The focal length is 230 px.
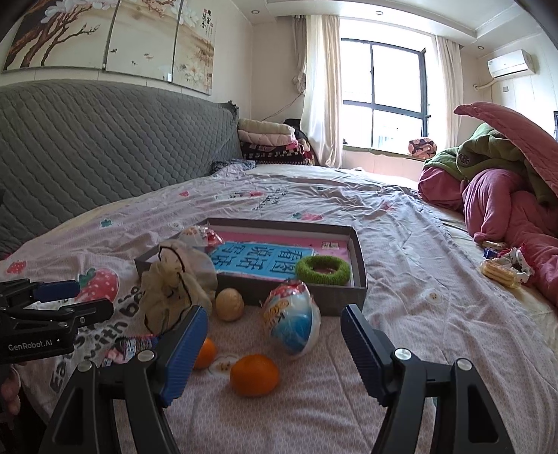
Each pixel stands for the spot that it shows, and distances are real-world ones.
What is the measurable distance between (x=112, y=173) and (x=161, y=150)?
1.140 ft

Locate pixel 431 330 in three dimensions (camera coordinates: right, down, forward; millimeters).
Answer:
(169, 108, 193)

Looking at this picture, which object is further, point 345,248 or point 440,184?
point 440,184

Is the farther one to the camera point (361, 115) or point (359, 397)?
point (361, 115)

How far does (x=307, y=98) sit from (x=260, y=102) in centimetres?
61.5

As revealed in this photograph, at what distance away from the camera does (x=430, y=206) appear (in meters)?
0.788

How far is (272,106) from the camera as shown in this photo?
2692mm

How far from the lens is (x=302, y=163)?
2.049 metres

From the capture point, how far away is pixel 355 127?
10.629 ft

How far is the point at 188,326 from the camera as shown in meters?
0.090

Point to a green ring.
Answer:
[323, 268]

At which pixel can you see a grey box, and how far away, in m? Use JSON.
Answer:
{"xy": [358, 248], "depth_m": 0.325}

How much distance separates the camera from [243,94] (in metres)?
2.456

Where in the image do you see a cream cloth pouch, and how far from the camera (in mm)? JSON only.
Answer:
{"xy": [174, 282], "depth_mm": 223}

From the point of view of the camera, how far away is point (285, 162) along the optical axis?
204.4cm

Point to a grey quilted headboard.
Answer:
[71,143]

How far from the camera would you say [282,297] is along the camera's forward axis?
0.183 meters

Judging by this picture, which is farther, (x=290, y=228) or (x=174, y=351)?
(x=290, y=228)

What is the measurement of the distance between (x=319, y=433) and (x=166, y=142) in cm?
127.6

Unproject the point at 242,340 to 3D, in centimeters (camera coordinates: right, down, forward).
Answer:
(-3.4, 10.6, 19.5)

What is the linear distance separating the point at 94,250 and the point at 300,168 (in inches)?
57.66

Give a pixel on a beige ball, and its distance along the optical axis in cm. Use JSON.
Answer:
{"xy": [229, 304], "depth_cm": 21.4}
